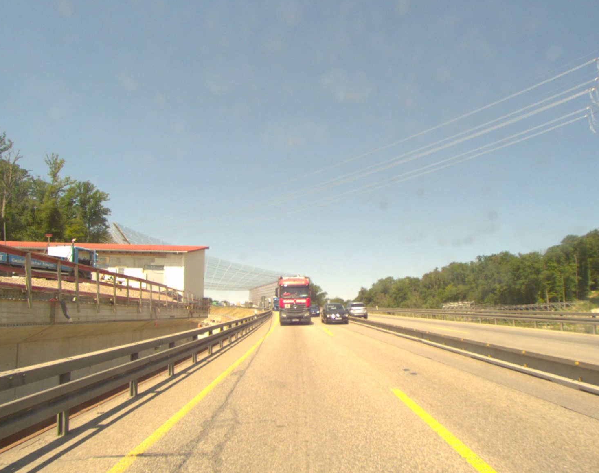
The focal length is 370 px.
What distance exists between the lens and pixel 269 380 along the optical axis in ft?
26.0

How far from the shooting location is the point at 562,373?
6.27 meters

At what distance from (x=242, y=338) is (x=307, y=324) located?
37.1ft

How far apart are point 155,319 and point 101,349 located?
506 cm

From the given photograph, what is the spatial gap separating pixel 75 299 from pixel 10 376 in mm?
3439

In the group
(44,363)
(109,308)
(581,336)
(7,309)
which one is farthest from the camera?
(109,308)

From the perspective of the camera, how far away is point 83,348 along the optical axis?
1678 cm

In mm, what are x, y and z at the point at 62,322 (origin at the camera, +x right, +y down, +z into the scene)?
(-8858, 3220, 13536)

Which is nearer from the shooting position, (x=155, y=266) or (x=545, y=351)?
(x=545, y=351)

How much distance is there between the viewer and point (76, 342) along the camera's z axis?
1627cm

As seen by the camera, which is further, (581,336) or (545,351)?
(581,336)

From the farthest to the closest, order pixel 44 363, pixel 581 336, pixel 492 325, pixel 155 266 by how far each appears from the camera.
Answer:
pixel 155 266 > pixel 492 325 > pixel 581 336 > pixel 44 363

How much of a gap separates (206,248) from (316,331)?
24.0 m

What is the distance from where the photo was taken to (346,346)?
13884mm

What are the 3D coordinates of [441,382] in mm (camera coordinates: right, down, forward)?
(2956, 2998, 7272)

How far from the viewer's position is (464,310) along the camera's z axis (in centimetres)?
2782

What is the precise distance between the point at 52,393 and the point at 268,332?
18576mm

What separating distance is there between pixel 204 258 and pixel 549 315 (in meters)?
34.5

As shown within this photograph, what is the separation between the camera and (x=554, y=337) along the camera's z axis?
1506cm

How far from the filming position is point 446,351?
1120 cm

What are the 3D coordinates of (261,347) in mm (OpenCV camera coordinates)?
(-1545, 4470, 14516)

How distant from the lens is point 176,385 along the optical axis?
7742 millimetres

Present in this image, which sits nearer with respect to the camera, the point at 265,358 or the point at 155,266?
the point at 265,358
